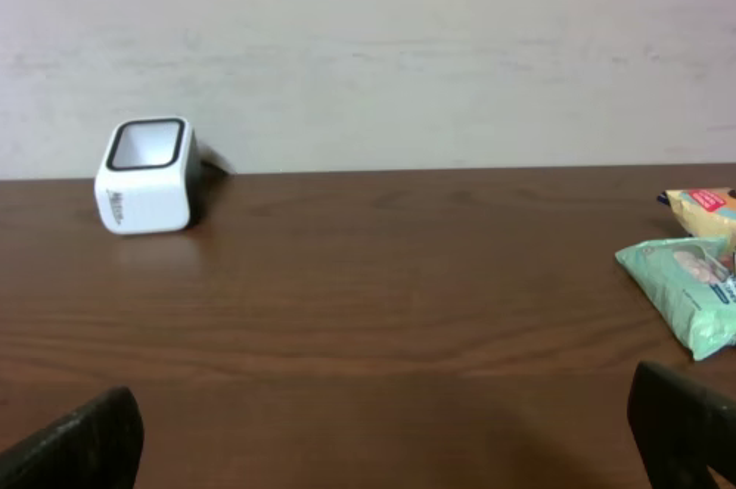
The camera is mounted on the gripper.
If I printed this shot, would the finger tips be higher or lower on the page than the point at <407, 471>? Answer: higher
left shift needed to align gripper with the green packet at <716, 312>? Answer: no
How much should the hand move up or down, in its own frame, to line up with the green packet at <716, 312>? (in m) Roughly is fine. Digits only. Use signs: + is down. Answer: 0.10
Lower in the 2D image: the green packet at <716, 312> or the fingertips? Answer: the fingertips
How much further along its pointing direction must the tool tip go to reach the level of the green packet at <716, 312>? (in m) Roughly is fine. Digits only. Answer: 0.20
